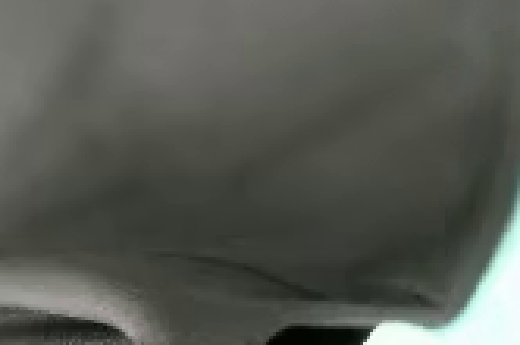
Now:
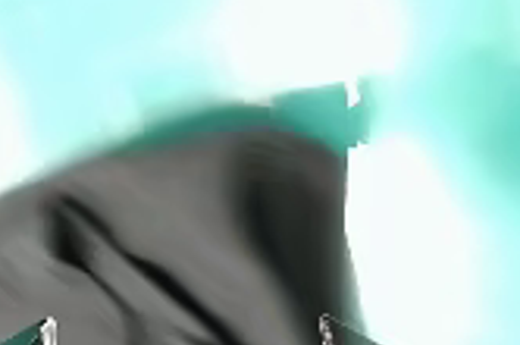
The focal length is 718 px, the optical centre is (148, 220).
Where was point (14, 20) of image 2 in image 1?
out of view
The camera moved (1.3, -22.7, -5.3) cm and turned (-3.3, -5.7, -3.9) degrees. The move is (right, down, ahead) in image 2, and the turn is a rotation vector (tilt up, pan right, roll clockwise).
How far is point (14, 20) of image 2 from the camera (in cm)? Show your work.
In image 1: out of view, so can't triangulate
Depth ~ 26.7 cm
